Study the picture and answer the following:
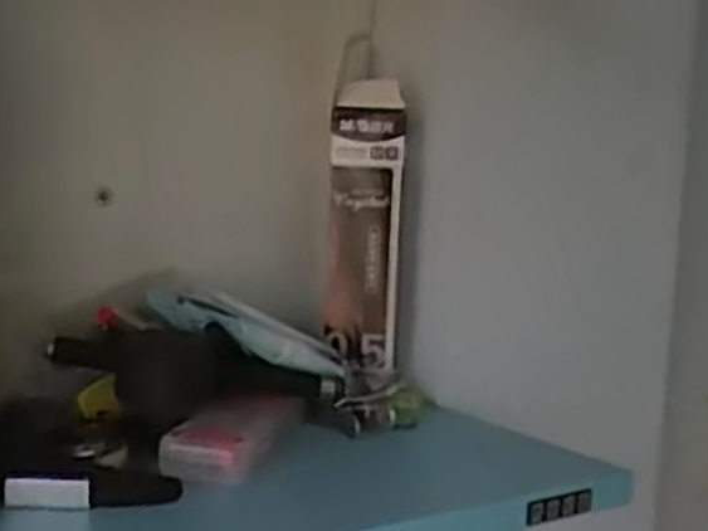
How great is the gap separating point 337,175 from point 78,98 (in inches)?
6.39

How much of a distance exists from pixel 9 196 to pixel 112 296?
8.0 cm

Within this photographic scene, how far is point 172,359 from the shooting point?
1.632ft

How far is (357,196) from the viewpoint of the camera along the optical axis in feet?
2.050

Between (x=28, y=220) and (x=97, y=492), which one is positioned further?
(x=28, y=220)

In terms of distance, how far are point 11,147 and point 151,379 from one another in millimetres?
160

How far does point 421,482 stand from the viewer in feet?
1.928

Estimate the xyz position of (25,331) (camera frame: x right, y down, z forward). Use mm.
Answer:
(-176, 35, 535)

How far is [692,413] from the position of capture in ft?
3.658

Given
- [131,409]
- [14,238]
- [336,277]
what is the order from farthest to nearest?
[336,277] > [14,238] > [131,409]

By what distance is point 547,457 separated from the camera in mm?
548

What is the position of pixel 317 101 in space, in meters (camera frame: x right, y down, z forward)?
(-0.023, -0.105, 0.644)

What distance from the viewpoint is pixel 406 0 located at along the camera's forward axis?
0.678 metres

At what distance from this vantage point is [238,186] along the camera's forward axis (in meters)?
0.661

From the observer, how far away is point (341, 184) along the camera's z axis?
624mm

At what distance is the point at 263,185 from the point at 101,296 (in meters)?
0.143

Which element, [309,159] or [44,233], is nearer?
[44,233]

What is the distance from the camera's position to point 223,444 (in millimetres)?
468

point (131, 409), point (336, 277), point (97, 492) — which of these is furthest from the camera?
point (336, 277)

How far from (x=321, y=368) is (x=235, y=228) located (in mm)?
141

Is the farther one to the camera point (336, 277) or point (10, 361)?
point (336, 277)

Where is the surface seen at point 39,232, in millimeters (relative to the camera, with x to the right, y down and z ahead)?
(-176, -19, 556)
